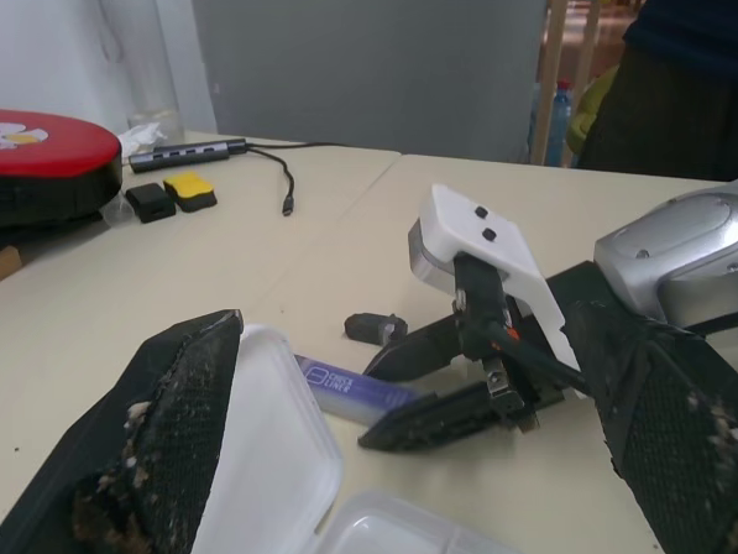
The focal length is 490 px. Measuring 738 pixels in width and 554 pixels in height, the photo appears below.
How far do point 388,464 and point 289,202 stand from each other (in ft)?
1.070

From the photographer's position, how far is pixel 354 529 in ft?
0.691

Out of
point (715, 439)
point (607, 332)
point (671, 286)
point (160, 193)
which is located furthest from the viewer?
point (160, 193)

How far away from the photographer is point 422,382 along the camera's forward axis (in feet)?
0.917

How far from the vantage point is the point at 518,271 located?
0.179m

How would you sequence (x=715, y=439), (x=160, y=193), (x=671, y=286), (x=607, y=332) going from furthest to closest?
(x=160, y=193), (x=671, y=286), (x=607, y=332), (x=715, y=439)

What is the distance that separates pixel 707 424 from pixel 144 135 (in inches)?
28.75

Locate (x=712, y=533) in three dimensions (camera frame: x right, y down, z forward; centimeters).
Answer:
(4.3, 3.2, 6.0)

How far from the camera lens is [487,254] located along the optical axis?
0.175 meters

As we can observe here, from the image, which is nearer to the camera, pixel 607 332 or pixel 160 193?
pixel 607 332

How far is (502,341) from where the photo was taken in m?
0.156

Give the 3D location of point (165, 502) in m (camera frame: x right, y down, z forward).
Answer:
(-0.027, 0.030, 0.064)

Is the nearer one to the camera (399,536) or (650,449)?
(650,449)

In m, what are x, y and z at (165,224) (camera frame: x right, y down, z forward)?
(-0.207, -0.054, 0.494)

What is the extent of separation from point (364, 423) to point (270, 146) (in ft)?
1.663

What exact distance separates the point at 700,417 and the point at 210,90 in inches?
37.55

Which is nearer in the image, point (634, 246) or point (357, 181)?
point (634, 246)

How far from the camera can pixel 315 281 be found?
0.384 metres

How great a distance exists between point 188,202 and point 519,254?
0.412 m

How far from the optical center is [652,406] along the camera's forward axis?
7.3cm

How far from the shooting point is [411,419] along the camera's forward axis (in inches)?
9.03

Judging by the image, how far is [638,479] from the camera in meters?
0.076
